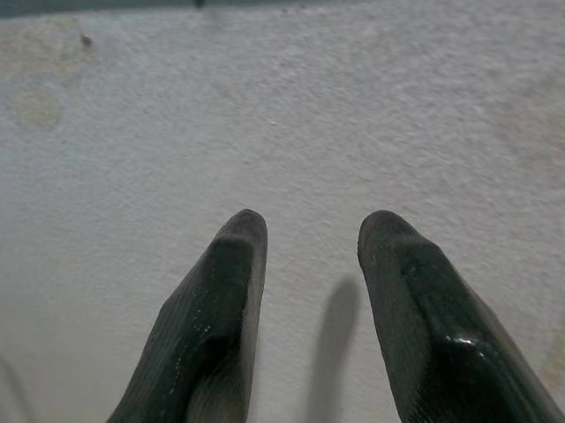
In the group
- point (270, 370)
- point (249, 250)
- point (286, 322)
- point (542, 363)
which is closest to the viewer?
point (249, 250)

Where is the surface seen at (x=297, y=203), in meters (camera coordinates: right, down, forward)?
(0.005, -0.001, 0.135)

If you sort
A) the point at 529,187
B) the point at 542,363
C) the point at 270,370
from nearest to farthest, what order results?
1. the point at 529,187
2. the point at 542,363
3. the point at 270,370

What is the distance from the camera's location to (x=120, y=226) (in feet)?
0.614

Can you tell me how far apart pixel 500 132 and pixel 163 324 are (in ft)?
0.318

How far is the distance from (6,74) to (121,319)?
0.521 ft

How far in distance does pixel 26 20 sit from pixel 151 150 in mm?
70

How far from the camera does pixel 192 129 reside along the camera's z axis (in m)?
0.137

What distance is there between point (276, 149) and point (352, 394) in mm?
133

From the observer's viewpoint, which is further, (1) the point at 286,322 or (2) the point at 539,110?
(1) the point at 286,322

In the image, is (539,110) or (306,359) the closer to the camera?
(539,110)

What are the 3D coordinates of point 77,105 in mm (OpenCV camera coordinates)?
(-91, -45, 156)

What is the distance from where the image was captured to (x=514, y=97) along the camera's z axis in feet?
0.304

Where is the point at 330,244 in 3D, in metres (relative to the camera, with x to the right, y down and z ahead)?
(0.018, 0.015, 0.139)

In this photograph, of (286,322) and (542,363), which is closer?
(542,363)

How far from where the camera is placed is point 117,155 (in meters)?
0.161

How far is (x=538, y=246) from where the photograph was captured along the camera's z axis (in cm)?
10.8

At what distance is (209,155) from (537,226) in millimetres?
113

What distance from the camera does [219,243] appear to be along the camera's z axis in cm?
7.9

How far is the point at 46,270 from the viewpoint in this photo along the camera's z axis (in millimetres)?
250

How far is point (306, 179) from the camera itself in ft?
0.421

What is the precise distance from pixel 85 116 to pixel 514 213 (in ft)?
0.559

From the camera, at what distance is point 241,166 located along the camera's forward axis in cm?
13.7
